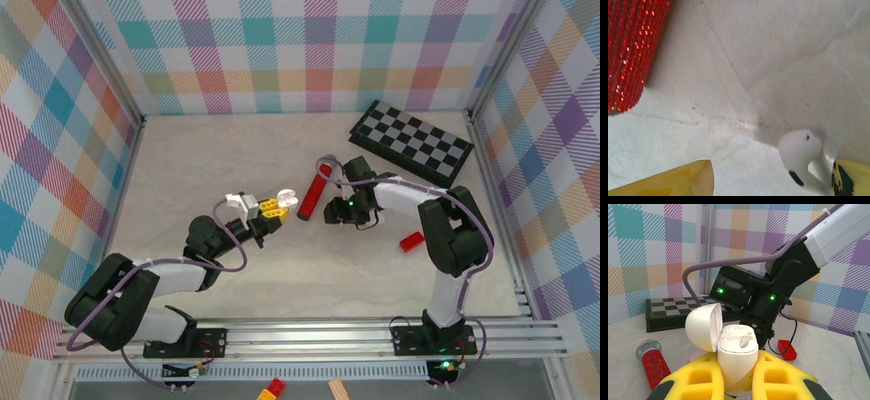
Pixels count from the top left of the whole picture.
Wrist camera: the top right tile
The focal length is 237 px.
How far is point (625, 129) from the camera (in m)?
0.147
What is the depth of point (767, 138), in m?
0.104
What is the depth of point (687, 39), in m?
0.109
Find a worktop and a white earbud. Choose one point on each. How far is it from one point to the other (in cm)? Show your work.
Worktop: pixel (831, 35), depth ≈ 8.2 cm
White earbud: pixel (802, 156), depth ≈ 8.6 cm
Gap in the image plane ≈ 4.5 cm
Depth gap = 8.6 - 8.2 = 0.4 cm
Straight-line distance = √(gap in the image plane² + depth gap²) = √(4.5² + 0.4²) = 4.5 cm
